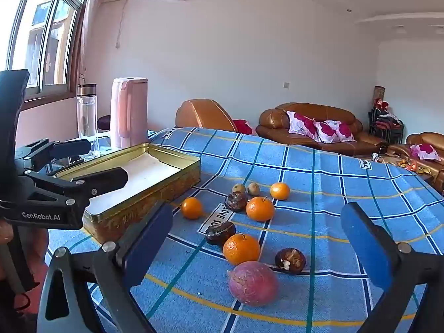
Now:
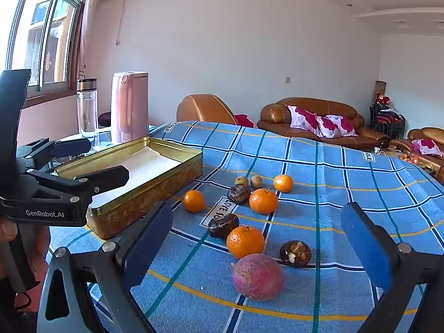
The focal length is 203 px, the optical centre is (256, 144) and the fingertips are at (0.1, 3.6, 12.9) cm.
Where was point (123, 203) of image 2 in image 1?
[123, 209]
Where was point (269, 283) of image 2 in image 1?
[264, 289]
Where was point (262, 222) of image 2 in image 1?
[258, 230]
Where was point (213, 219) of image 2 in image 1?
[211, 226]
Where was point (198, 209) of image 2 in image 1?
[196, 216]
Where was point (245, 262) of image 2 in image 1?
[241, 269]
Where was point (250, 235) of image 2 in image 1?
[246, 242]
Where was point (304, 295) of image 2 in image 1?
[298, 301]
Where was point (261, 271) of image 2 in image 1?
[256, 278]
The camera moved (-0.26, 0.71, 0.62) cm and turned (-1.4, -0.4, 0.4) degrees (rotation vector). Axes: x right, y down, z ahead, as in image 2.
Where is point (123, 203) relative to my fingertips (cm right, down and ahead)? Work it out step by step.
Same point in image 1: (123, 209)
Lens distortion: too large to triangulate
Depth ≈ 22.9 cm
Right of the camera ≈ -18.4 cm
Down from the camera ≈ 8.1 cm
From the fingertips = (right, down, depth) - fingertips = (-18.4, 8.1, 22.9) - (0.1, 3.6, 12.9) = (-18.5, 4.5, 10.0) cm
Between the fingers? no
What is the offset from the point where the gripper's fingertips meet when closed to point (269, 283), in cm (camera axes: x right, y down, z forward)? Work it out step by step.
Same point in image 1: (264, 289)
Lens distortion: too large to triangulate
Depth ≈ 15.4 cm
Right of the camera ≈ 1.2 cm
Down from the camera ≈ 12.7 cm
From the fingertips = (right, down, depth) - fingertips = (1.2, 12.7, 15.4) - (0.1, 3.6, 12.9) = (1.1, 9.1, 2.5) cm
Between the fingers? no
